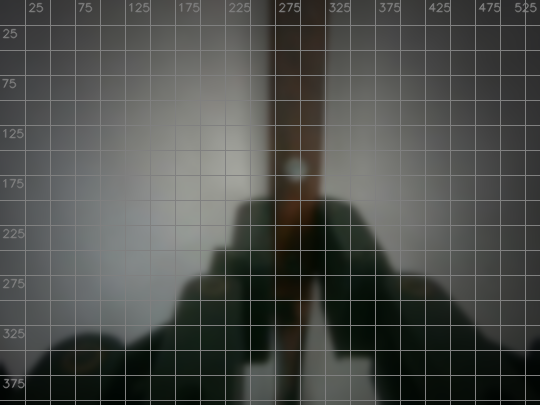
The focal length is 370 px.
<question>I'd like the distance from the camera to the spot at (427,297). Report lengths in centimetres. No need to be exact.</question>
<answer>6 cm</answer>
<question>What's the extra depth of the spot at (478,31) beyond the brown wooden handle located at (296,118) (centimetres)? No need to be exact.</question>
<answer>3 cm</answer>
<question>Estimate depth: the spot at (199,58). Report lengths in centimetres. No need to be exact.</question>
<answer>12 cm</answer>
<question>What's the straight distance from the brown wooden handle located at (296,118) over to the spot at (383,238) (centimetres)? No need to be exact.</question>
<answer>6 cm</answer>
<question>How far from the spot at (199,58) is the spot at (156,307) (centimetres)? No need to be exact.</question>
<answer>8 cm</answer>
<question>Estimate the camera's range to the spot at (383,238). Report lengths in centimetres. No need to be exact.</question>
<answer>12 cm</answer>
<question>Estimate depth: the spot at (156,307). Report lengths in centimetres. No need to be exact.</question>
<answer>12 cm</answer>
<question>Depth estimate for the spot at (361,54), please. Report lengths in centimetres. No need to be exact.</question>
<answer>12 cm</answer>
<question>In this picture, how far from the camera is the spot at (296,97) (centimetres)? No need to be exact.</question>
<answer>8 cm</answer>
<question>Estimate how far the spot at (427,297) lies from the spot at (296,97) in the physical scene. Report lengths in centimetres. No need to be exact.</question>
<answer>5 cm</answer>
